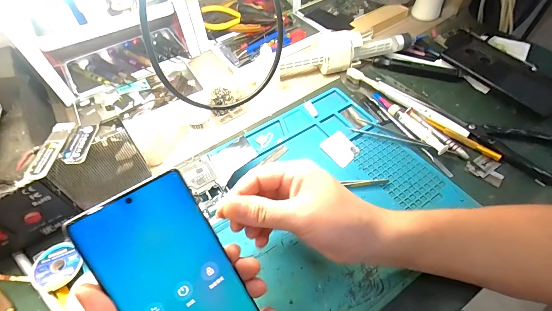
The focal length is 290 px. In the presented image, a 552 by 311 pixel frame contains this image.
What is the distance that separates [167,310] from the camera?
0.610 feet

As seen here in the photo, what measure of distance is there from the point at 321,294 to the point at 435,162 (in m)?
0.209

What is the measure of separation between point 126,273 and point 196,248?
0.143ft

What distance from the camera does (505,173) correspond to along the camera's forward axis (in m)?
0.334

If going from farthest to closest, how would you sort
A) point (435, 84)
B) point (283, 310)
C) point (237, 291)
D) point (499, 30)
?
point (499, 30) → point (435, 84) → point (283, 310) → point (237, 291)

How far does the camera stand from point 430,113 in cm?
38.7

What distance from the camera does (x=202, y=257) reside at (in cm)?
20.1

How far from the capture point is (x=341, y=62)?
43.7cm

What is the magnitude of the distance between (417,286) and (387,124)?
0.207m

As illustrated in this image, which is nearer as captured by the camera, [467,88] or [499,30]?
[467,88]

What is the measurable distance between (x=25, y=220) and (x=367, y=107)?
410mm

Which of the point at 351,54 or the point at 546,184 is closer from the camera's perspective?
the point at 546,184

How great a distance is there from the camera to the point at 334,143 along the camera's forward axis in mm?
368

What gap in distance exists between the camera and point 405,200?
1.056ft

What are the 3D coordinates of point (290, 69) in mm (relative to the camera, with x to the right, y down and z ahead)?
(21, -130, 439)

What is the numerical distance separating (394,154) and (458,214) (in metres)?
0.133

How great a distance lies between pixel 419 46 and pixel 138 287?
50.8 cm

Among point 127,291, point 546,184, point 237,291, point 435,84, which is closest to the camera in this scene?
point 127,291

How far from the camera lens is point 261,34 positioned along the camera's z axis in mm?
516

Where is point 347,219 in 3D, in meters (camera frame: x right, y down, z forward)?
(0.053, 0.047, 0.216)

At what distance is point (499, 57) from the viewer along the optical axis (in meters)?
0.440

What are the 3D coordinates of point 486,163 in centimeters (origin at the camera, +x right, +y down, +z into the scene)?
(24.8, 1.0, 34.2)

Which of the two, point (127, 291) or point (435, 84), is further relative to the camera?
point (435, 84)
